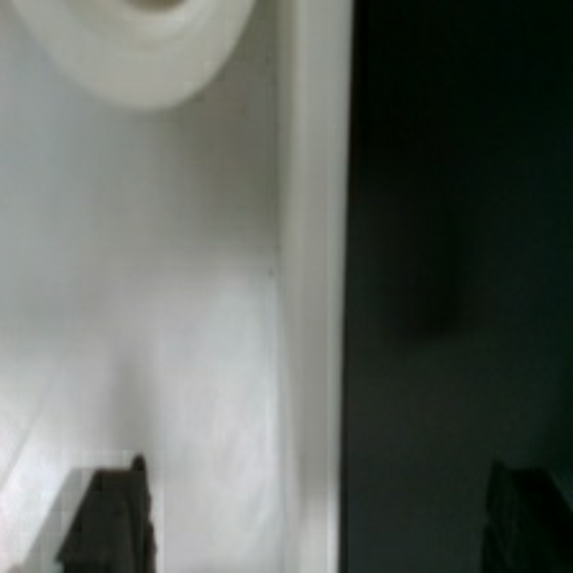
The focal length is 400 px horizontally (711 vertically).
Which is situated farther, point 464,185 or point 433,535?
point 433,535

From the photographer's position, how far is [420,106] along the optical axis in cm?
9.6

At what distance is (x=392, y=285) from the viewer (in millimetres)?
105

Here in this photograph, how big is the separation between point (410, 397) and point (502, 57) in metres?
0.054

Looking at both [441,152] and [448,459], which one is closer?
[441,152]

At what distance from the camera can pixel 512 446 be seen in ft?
0.400

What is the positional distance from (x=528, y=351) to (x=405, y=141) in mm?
53

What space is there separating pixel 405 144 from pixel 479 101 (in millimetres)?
19

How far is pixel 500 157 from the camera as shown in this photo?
10.2 centimetres

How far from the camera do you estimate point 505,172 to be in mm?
103

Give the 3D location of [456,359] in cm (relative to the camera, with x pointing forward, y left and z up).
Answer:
(11.3, -4.6, -1.2)

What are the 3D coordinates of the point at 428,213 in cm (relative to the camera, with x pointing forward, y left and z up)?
(10.2, -3.5, 1.0)

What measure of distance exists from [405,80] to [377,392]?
1.85 inches

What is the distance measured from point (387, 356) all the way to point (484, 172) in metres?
0.036

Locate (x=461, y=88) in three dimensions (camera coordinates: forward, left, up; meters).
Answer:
(0.097, -0.041, 0.026)

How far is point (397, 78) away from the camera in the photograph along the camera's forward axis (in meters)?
0.094

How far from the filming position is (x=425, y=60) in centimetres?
9.4

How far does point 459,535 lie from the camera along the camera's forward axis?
0.127 meters

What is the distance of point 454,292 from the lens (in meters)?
0.108
